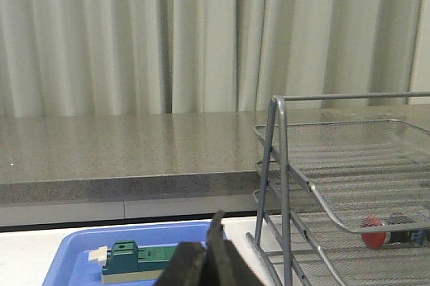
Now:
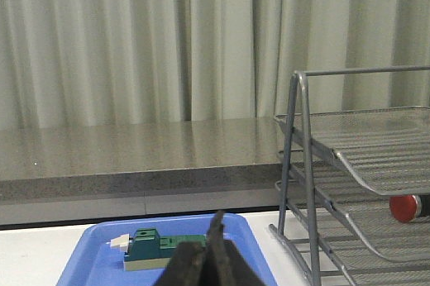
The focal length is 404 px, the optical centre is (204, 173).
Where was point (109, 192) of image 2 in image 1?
[88, 197]
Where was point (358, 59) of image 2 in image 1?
[339, 56]
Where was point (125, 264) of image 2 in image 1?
[103, 277]
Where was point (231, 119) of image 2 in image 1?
[212, 113]
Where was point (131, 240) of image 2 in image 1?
[109, 252]
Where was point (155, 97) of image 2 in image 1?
[136, 88]
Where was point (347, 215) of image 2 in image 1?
[319, 247]
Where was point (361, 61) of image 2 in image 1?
[342, 58]
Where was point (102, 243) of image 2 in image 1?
[81, 252]
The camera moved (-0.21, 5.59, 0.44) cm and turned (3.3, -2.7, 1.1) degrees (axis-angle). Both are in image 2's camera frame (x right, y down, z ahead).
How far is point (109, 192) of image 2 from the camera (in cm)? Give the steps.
Same point in image 1: (88, 197)
Lens distortion: small
With the camera's turn undone = (88, 197) rotated by (-3.3, 2.7, -1.1) degrees = (109, 222)
Parallax in y = 222 - 192 = 30 px
Pixels from centre = 222 - 173 = 49 px
Depth = (focal length * move down - pixels from centre * move ahead) / parallax = (404 * 5.59 - 49 * 0.44) / 30 = (2258.36 - 21.56) / 30 = 2236.8 / 30 = 74.6 cm
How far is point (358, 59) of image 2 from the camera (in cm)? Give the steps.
Same point in image 1: (339, 56)
Lens distortion: small
With the camera's turn undone = (339, 56) rotated by (-3.3, 2.7, -1.1) degrees = (356, 76)
Parallax in y = 76 - 59 = 17 px
Pixels from centre = 76 - 173 = -97 px
Depth = (focal length * move down - pixels from centre * move ahead) / parallax = (404 * 5.59 - (-97) * 0.44) / 17 = (2258.36 - (-42.68)) / 17 = 2301.04 / 17 = 135.4 cm
